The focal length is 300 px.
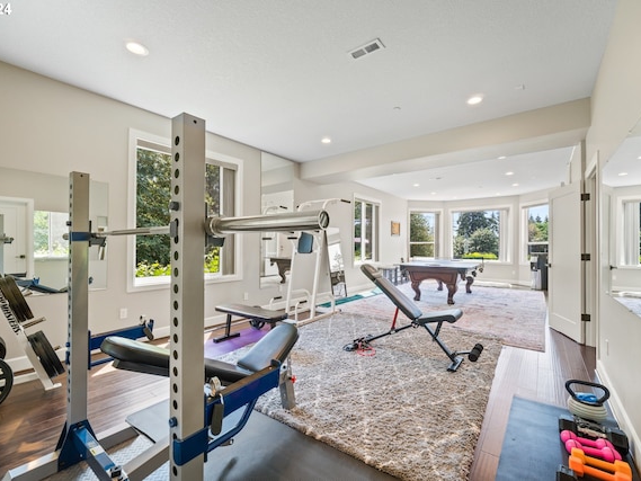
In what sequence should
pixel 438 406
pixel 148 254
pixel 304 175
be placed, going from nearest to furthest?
pixel 438 406 → pixel 148 254 → pixel 304 175

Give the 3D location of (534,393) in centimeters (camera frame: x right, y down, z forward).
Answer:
(166, 119, 231)

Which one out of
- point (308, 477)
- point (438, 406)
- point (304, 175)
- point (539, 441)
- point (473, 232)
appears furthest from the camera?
point (473, 232)

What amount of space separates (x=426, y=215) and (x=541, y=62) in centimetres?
800

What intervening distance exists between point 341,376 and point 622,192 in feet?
7.82

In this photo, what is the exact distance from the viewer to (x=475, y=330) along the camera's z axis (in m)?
4.04

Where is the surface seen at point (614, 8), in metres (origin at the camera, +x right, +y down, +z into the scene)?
(1.96, -1.54, 1.98)

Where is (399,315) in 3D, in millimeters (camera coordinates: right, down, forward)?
(1234, 1184, 4674)

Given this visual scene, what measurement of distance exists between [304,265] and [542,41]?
376cm

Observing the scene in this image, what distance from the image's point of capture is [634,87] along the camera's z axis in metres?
1.68

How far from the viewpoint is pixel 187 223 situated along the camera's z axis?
766 millimetres

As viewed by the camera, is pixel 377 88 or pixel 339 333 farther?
pixel 339 333

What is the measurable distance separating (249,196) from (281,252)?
1244mm

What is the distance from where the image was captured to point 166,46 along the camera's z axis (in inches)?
93.8

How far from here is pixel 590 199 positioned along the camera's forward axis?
131 inches

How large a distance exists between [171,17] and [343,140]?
2.78m

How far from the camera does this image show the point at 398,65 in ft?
8.73

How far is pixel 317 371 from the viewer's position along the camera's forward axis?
264cm

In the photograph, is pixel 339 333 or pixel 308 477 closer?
pixel 308 477

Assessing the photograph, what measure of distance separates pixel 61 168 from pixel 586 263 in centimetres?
569

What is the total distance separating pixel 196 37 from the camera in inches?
90.3

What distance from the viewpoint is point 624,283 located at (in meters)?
1.84

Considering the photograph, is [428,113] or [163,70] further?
[428,113]
